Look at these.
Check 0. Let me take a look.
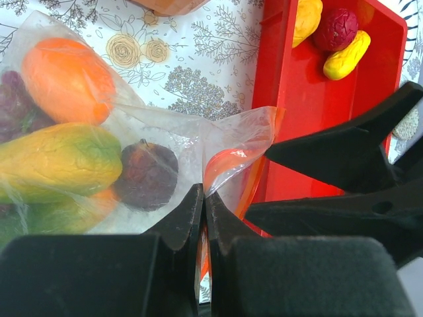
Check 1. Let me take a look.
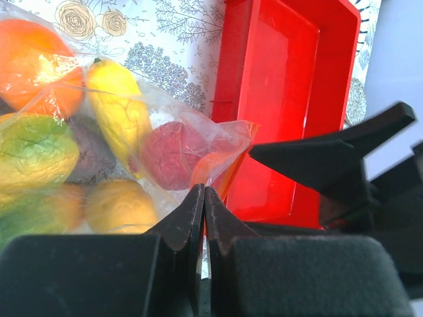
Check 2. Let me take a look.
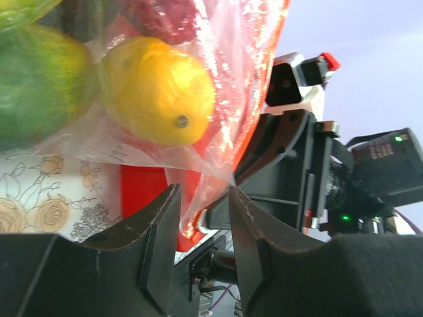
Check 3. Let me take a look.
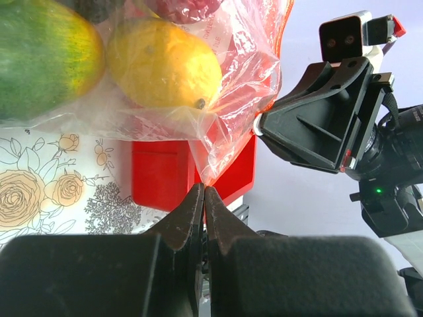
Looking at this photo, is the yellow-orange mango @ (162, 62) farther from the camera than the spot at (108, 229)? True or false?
false

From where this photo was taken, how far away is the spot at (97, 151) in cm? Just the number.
23.4

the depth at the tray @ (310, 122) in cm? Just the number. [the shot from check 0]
46.9

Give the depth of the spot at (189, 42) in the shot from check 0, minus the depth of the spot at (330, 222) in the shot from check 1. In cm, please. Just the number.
13.5

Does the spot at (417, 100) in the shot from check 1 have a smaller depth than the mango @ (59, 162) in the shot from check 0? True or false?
false

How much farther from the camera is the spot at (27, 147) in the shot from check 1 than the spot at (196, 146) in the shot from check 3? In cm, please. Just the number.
4.4

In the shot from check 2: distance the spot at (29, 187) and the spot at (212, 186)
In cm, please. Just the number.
12.9

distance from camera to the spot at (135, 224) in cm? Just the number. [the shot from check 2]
8.7

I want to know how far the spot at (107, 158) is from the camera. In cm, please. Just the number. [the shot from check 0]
22.2

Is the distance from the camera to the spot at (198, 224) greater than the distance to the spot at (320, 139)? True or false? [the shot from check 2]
false

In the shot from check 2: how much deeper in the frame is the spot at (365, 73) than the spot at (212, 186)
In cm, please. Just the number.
52.7

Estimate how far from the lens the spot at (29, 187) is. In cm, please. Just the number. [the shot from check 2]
17.9

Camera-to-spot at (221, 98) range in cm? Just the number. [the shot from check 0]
37.6

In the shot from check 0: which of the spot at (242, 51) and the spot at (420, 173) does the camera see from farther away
spot at (242, 51)

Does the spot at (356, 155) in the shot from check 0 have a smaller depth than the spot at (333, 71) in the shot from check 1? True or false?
true

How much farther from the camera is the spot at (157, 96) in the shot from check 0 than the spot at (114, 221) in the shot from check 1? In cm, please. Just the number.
8.9

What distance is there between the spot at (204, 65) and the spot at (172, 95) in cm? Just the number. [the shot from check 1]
7.1

